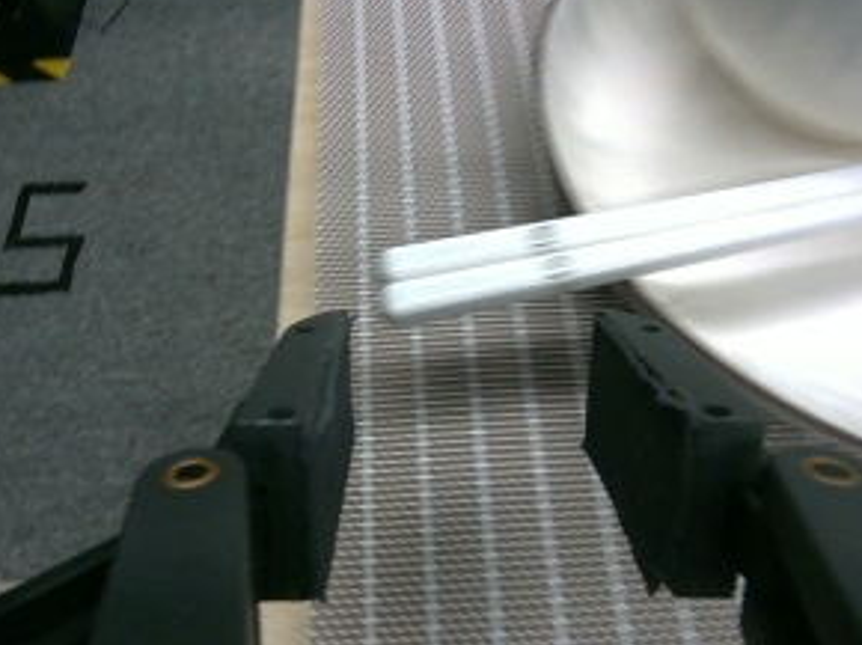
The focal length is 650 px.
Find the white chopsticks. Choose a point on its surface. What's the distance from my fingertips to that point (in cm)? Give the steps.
Where the fingertips would meet: pixel (475, 358), depth ≈ 11.4 cm
White chopsticks: pixel (685, 233), depth ≈ 12.5 cm
Forward = object depth - fingertip depth = 12.5 - 11.4 = 1.1 cm
Right of the fingertips ≈ 4.2 cm
Down from the fingertips ≈ -2.4 cm
Straight-line distance = sqrt(forward^2 + right^2 + down^2) = sqrt(1.1^2 + 4.2^2 + (-2.4)^2) = 5.0 cm
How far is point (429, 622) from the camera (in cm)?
13.0
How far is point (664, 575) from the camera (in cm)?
7.7
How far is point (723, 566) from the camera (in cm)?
7.4
